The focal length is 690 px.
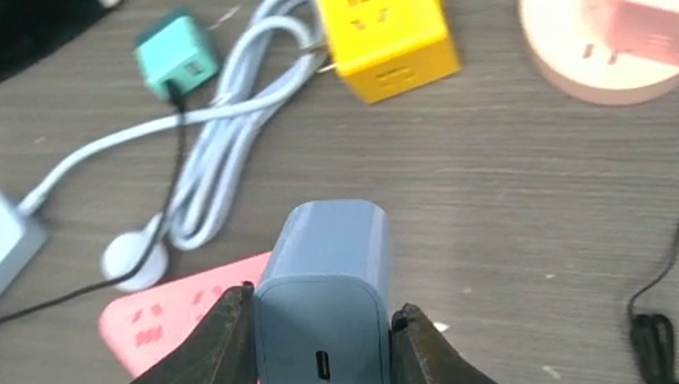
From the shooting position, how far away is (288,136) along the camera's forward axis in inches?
16.71

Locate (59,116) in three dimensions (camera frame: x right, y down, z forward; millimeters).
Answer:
(-196, -52, 482)

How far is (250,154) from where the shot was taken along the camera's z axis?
431 millimetres

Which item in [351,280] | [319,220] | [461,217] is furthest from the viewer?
[461,217]

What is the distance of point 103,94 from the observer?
47.3 cm

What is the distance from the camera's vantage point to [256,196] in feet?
1.39

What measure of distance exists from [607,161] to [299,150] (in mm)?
177

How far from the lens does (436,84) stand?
15.77 inches

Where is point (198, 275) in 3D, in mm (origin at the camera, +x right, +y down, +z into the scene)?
(-82, 49, 396)

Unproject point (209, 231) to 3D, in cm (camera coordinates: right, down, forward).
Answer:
(-7.7, 2.4, 40.5)

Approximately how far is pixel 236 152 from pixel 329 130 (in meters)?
0.06

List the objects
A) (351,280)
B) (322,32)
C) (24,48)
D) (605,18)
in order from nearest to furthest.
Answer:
(351,280) < (605,18) < (322,32) < (24,48)

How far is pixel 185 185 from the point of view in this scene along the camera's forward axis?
41.8 centimetres

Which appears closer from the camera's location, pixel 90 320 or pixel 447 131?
pixel 447 131

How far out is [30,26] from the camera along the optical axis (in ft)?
1.58

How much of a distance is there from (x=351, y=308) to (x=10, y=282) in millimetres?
407

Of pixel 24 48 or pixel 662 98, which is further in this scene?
pixel 24 48

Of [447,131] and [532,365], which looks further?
[447,131]

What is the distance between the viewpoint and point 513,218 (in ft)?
1.23

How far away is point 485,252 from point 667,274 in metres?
0.09

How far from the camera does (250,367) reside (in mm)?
128

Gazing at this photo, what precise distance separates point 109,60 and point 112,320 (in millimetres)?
182

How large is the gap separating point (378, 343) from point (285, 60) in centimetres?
32.2
